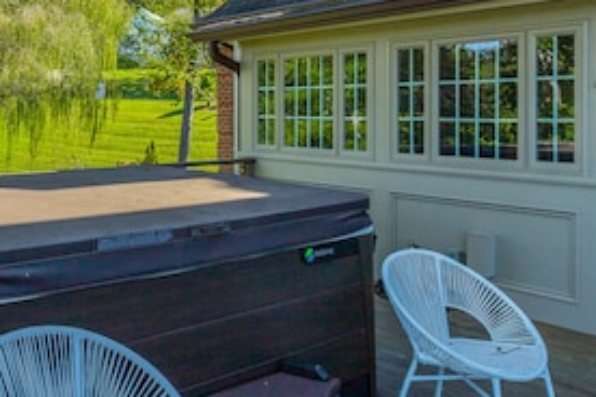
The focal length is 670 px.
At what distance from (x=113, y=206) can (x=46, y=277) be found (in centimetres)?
97

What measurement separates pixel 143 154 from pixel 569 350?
11.4 meters

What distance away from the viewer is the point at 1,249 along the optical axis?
204 centimetres

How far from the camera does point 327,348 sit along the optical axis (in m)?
3.15

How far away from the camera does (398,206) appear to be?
5630 mm

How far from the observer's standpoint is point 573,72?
4.59 m

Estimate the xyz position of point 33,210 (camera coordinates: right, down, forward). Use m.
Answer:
(-1.19, 0.05, 2.90)

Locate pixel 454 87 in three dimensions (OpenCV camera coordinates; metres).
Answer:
(1.15, -0.85, 5.20)

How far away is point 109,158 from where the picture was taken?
13655 mm

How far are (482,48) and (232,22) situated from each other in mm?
2575

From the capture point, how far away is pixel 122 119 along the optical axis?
13340 mm

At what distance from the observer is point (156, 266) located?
2425 mm

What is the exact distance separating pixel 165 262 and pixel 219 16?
5377 millimetres

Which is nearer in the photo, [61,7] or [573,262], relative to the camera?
[573,262]

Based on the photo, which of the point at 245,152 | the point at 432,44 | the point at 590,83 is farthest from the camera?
the point at 245,152

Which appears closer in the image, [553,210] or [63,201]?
[63,201]

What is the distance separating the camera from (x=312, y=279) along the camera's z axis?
307 cm

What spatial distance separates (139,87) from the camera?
12.4 metres

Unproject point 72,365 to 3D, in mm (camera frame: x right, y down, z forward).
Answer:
(-668, 489, 1963)

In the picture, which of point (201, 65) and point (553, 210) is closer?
point (553, 210)

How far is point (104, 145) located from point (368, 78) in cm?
881

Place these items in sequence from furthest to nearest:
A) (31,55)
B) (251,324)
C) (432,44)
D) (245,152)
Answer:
(31,55) → (245,152) → (432,44) → (251,324)

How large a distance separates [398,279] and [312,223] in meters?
0.44
